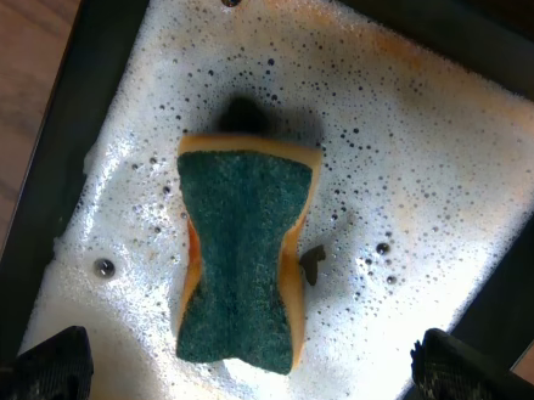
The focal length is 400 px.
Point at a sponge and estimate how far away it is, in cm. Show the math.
Position in the image: (245, 265)
Endpoints: (229, 358), (251, 136)
Size in the image = √((251 − 229)² + (358 − 136)²) = 223 px
True size ≈ 8.6 cm
Depth = focal length × true size ÷ size in the image = 400 × 8.6 ÷ 223 = 15.4 cm
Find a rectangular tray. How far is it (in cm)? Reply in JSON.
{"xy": [63, 137], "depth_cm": 15.4}
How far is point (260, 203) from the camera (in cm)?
13.7
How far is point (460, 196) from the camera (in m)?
0.16
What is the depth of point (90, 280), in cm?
18.6
